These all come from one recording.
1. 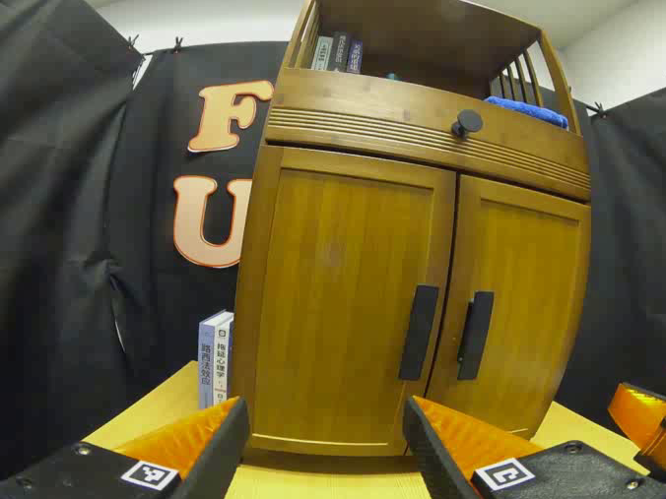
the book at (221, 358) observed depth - 58.4 centimetres.
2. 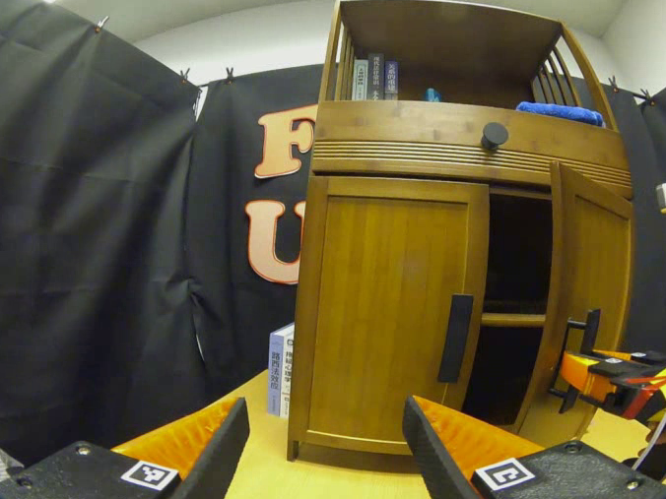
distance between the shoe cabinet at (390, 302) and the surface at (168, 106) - 117.6 centimetres.
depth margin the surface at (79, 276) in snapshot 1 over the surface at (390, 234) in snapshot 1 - 33.9 centimetres.
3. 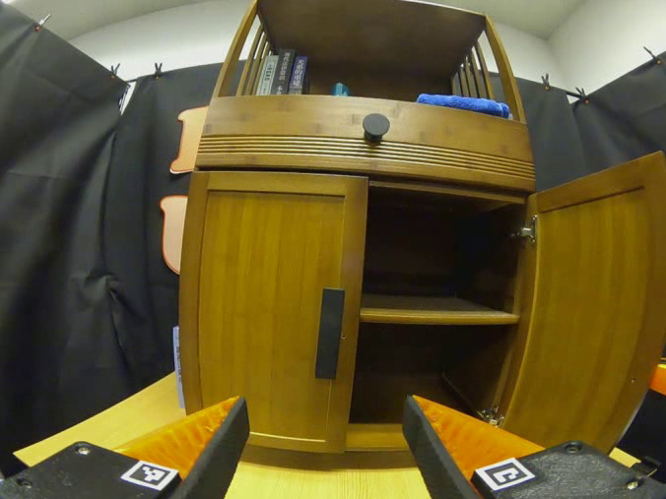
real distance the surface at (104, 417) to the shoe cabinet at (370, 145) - 82.5 centimetres.
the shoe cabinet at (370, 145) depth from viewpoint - 43.9 centimetres.
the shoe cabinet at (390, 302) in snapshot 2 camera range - 42.7 centimetres.
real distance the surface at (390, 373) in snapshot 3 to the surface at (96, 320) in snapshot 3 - 98.8 centimetres.
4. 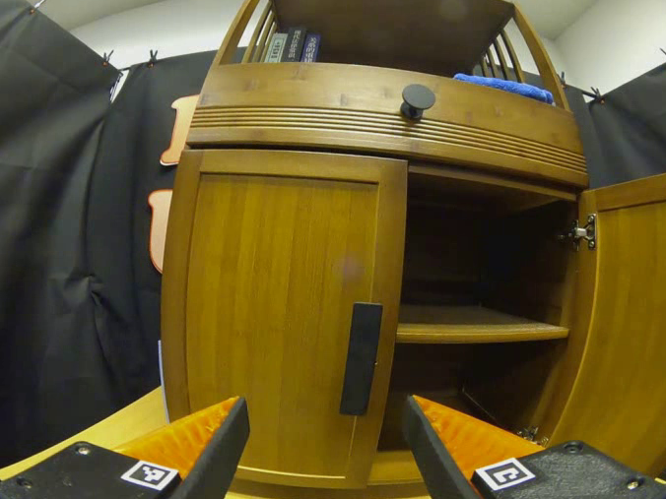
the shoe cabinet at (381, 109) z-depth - 34.1 centimetres.
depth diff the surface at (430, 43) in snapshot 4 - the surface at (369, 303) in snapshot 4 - 34.1 centimetres.
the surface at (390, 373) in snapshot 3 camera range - 78.2 centimetres.
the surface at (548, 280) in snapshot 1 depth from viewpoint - 40.0 centimetres.
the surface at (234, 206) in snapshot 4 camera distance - 32.6 centimetres.
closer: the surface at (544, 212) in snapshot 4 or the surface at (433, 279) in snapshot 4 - The surface at (544, 212) in snapshot 4.
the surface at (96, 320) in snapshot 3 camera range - 85.2 centimetres.
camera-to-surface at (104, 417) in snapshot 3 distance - 46.5 centimetres.
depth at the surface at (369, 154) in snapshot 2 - 45.0 centimetres.
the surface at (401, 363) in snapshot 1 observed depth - 36.1 centimetres.
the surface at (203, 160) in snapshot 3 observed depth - 44.0 centimetres.
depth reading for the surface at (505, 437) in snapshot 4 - 8.7 centimetres.
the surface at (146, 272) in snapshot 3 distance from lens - 100.0 centimetres.
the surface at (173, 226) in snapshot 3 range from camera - 97.4 centimetres.
